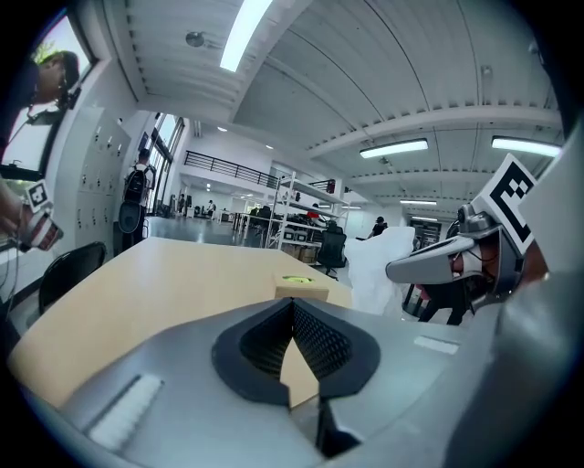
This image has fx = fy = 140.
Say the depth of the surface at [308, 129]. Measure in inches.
Around 87.6 inches.

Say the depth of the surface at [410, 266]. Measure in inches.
Around 4.5 inches.

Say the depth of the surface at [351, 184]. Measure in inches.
Around 160.9 inches.

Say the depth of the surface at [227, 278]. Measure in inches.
Around 18.7 inches.

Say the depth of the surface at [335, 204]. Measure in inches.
Around 150.5 inches.

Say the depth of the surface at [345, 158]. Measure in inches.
Around 118.2 inches.

